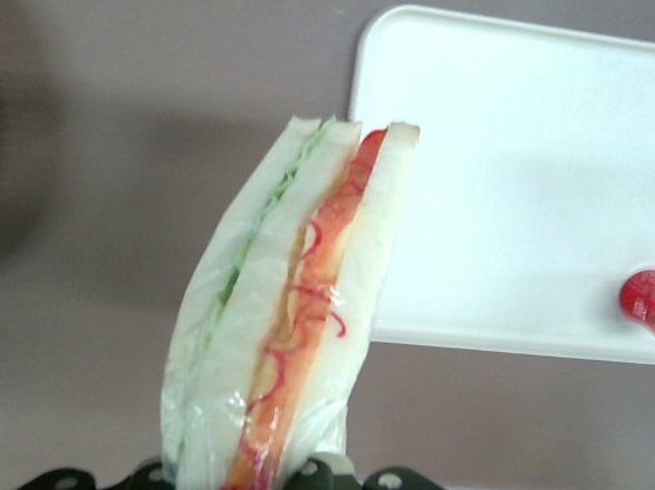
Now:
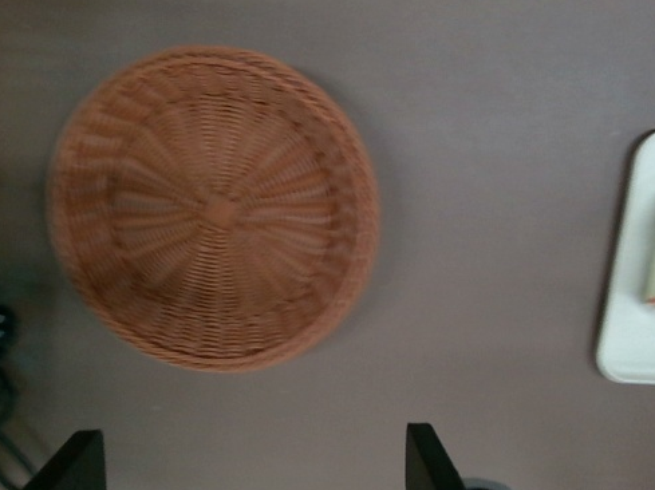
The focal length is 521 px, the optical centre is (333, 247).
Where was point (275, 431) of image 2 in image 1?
out of view
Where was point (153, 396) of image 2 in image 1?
out of view
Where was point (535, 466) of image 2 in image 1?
hidden
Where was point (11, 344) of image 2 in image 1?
out of view
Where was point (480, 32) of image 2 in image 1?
out of view
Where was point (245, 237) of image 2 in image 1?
out of view
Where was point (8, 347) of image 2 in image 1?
out of view
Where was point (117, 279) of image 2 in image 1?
out of view
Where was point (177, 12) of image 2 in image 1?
out of view
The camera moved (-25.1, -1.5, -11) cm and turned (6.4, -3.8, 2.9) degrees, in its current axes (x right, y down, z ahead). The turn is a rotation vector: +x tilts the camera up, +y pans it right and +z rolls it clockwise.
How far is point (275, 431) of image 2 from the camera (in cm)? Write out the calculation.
Same point in image 1: out of view, so can't triangulate
Estimated depth: about 57.3 cm
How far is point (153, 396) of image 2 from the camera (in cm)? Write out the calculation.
Same point in image 1: out of view, so can't triangulate
Estimated depth: about 56.3 cm
